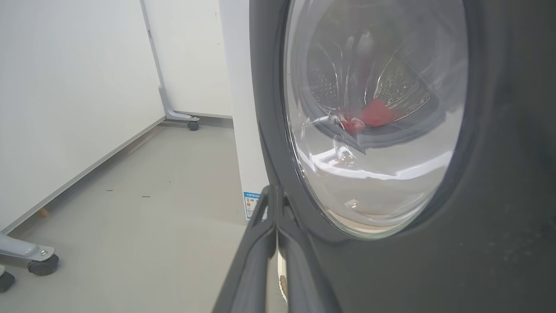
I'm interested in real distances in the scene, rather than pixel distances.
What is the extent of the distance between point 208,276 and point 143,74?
983mm

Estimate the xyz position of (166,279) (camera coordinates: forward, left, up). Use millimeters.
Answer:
(510, 258, -288)

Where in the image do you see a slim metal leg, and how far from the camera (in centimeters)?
(161, 94), 119.1 centimeters

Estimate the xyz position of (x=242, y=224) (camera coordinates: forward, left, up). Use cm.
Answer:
(64.4, 10.1, -19.9)

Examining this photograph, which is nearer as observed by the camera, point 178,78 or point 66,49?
point 66,49

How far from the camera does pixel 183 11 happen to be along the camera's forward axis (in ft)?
3.143

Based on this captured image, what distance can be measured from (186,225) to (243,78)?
1.537 feet

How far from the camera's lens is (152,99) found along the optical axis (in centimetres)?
112.2

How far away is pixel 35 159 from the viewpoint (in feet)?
2.095

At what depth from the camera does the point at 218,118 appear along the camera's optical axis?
1246mm

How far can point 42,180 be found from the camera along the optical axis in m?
0.664

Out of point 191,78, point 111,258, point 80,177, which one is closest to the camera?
point 111,258

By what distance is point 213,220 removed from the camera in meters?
0.659

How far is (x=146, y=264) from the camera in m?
0.540

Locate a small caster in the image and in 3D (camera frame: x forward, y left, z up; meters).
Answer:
(193,125), at (1.167, 0.449, 0.161)

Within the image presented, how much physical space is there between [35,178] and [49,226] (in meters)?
0.155

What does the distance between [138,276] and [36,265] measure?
0.274 meters

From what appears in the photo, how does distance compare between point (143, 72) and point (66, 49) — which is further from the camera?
point (143, 72)

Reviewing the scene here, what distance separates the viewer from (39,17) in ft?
1.979
